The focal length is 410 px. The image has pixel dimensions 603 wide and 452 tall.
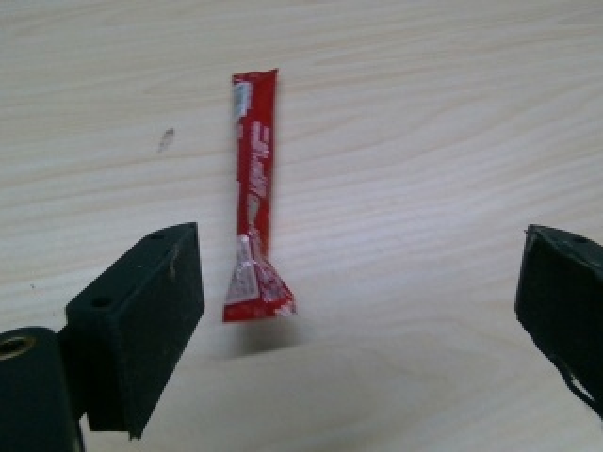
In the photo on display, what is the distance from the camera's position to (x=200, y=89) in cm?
23.6

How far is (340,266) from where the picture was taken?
0.596 feet

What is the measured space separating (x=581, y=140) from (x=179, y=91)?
0.752ft

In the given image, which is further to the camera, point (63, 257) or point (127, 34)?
point (127, 34)

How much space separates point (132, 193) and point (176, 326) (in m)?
0.130

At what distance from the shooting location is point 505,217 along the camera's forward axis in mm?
195

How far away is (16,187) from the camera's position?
0.201m

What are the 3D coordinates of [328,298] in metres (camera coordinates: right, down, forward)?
(0.012, 0.031, 0.174)

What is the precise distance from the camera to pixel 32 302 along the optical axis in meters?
0.173

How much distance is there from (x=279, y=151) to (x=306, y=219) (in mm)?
43

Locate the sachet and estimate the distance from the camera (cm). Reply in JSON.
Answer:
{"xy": [255, 198], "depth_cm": 19.2}

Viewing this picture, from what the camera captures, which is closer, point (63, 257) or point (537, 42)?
point (63, 257)

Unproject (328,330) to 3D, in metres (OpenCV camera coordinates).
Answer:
(0.011, 0.043, 0.167)

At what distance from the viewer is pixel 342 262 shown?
0.182 meters

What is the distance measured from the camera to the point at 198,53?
0.252m

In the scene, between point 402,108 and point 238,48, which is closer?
point 402,108

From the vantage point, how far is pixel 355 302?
0.173 m

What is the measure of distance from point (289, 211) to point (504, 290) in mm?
104
